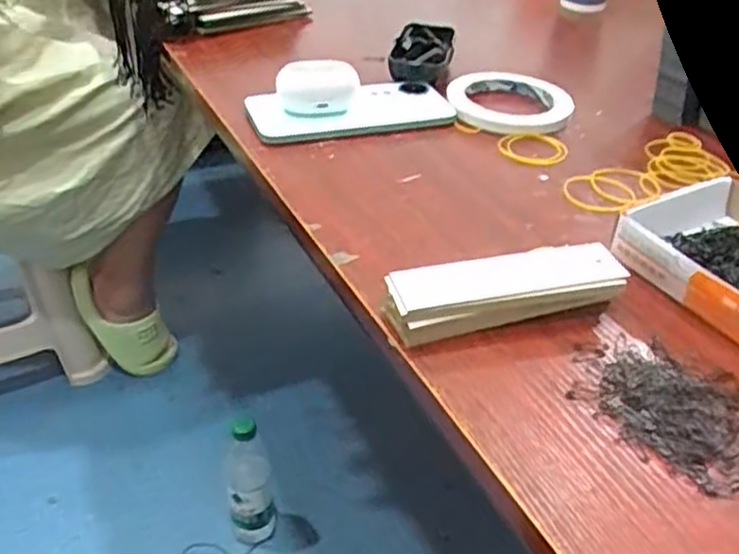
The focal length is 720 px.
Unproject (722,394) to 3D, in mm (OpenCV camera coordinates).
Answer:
(172, 57, 352)

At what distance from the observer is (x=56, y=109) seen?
37.53 inches

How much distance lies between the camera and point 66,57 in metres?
0.941

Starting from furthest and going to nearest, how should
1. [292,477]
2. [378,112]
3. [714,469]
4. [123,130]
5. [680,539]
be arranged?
[292,477], [123,130], [378,112], [714,469], [680,539]

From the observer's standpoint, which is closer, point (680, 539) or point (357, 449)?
point (680, 539)

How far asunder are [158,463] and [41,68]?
0.649 m

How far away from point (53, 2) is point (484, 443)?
3.547 feet

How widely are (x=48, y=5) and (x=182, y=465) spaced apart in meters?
0.758

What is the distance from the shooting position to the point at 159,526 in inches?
44.79

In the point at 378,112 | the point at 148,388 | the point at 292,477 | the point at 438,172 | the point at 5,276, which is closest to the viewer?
the point at 438,172

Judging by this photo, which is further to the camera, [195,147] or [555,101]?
[195,147]

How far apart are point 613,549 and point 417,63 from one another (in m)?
0.455

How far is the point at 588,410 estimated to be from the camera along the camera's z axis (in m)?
0.340

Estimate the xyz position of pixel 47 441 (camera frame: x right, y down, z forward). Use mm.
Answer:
(-551, 282, 1238)

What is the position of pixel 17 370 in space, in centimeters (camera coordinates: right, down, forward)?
(-62.0, 16.4, 127.5)

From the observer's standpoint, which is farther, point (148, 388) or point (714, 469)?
point (148, 388)

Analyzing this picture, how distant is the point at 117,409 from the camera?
1.292m

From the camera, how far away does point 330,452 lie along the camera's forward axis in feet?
4.077

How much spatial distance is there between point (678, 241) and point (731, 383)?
126mm

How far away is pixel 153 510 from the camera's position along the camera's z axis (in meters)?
1.143

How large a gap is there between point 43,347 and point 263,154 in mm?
888

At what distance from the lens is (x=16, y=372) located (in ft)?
4.188

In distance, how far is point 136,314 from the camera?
1.275 m
